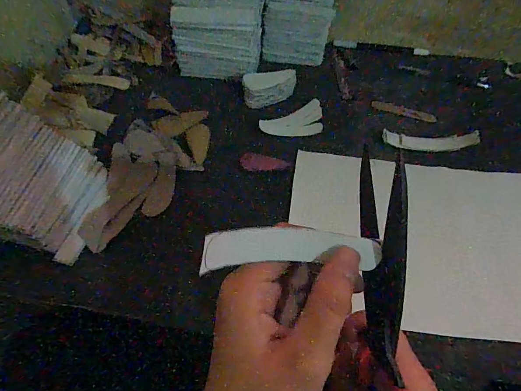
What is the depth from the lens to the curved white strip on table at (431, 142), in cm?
42.5
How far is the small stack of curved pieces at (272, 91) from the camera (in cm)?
44.8
